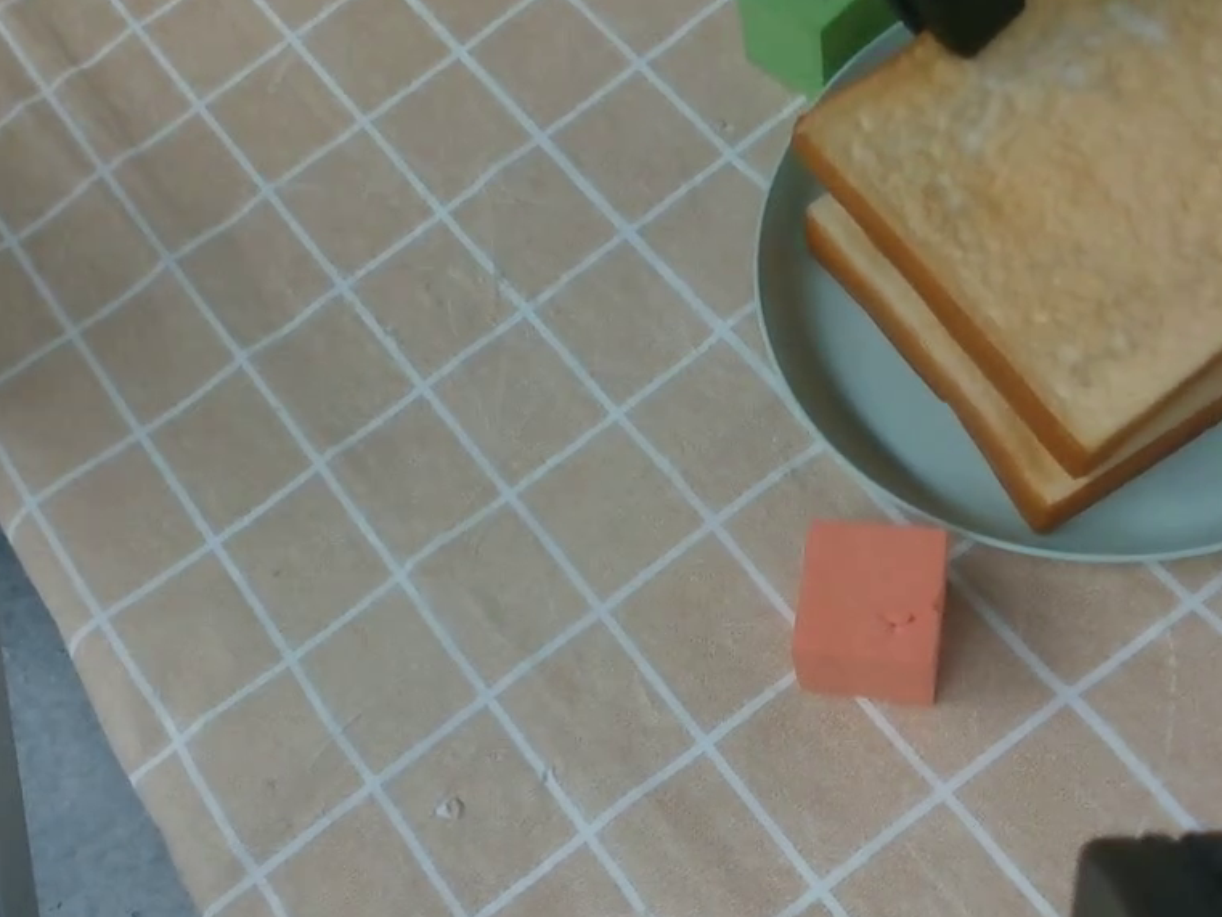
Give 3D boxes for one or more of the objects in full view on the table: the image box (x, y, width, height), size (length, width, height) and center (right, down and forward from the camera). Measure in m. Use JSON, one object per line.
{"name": "orange block", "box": [792, 520, 157, 185], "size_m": [0.039, 0.034, 0.034], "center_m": [0.066, 0.042, 0.367]}

